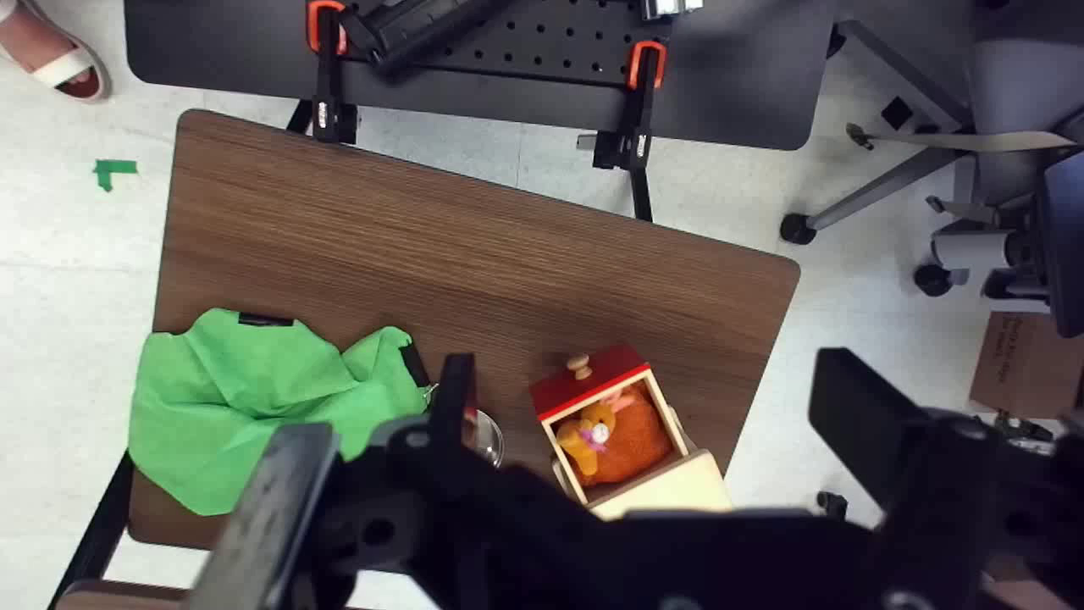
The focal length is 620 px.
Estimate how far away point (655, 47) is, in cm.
52.7
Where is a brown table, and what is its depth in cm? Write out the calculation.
Pixel: (440, 263)
Opposite edges: (163, 240), (754, 390)
Apparent size = √((754 - 163)² + (390 - 240)²) = 610 px
Actual size ≈ 62.0 cm
Depth = focal length · actual size / apparent size = 620 · 62.0 / 610 = 63.0 cm
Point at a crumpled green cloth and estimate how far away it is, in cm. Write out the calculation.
Pixel: (254, 406)
Opposite edges: (128, 450), (401, 330)
Apparent size = √((401 - 128)² + (450 - 330)²) = 298 px
Actual size ≈ 29.4 cm
Depth = focal length · actual size / apparent size = 620 · 29.4 / 298 = 61.2 cm
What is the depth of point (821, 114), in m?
1.276
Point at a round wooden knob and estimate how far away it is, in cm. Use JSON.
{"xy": [578, 363], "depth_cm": 63.8}
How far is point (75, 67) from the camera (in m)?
1.017
